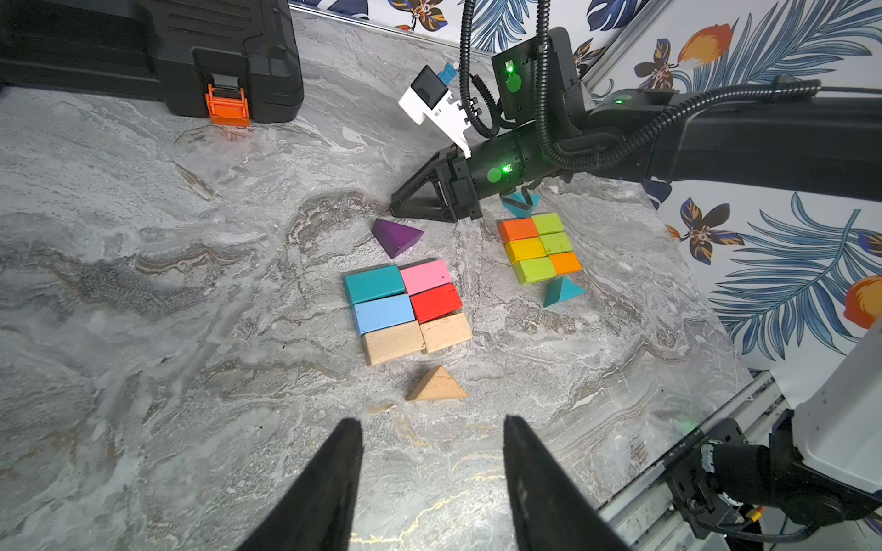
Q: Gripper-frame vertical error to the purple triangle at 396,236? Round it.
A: down 5 centimeters
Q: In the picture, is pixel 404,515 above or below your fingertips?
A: below
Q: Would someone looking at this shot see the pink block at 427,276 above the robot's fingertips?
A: yes
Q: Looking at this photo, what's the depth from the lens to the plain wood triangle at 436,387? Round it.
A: 31 centimeters
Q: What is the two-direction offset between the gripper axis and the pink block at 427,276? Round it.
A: left 1 centimeter, down 9 centimeters
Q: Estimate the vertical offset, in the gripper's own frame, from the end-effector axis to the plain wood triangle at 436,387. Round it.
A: down 16 centimeters
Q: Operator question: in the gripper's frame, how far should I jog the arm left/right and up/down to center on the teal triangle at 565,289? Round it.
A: right 18 centimeters, down 14 centimeters
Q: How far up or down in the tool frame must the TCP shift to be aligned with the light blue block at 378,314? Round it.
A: down 10 centimeters
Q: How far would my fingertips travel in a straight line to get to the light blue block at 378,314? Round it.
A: 23 centimeters
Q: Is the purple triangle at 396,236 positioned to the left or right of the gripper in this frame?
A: left
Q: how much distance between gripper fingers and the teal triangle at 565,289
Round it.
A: 37 centimeters
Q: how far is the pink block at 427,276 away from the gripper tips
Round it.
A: 26 centimeters
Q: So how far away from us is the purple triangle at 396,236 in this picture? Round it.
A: 36 centimeters
